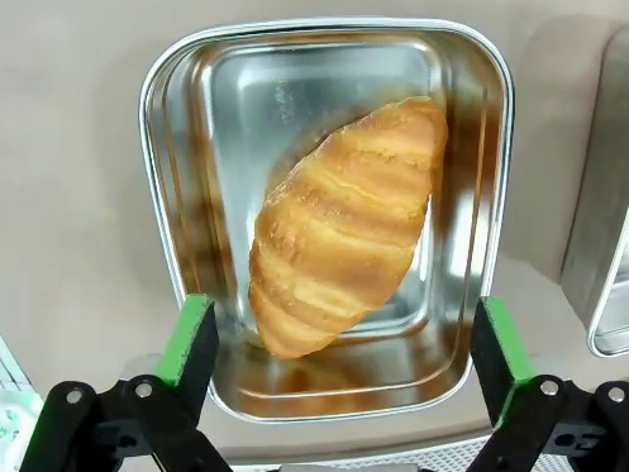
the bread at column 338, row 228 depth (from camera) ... 17.9 cm
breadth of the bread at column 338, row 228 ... 6.7 cm
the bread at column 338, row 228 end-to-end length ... 12.1 cm
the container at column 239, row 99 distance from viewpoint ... 19.5 cm
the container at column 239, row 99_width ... 12.7 cm
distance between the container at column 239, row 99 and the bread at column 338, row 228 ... 7.1 cm
